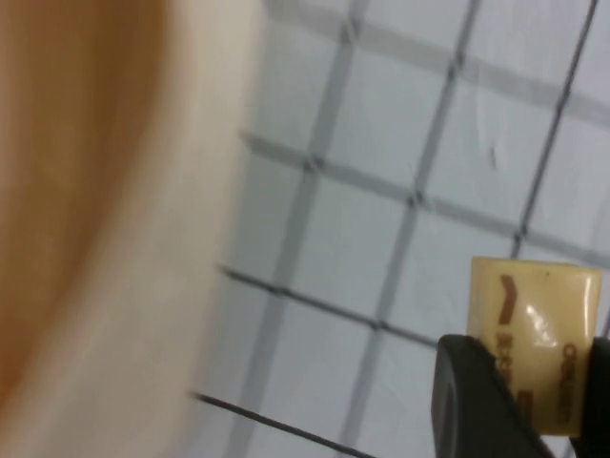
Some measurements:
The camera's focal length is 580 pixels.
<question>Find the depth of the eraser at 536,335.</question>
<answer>10.3 centimetres</answer>
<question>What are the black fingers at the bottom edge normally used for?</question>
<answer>Grasping and holding things</answer>
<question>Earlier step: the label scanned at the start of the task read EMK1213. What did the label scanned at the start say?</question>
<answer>The label scanned at the start read EMK1213.</answer>
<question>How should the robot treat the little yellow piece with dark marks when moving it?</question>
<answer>Keep a steady, gentle grip on it so it doesn't slip or get squashed.</answer>
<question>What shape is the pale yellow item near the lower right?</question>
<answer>It looks like a small rectangular block.</answer>
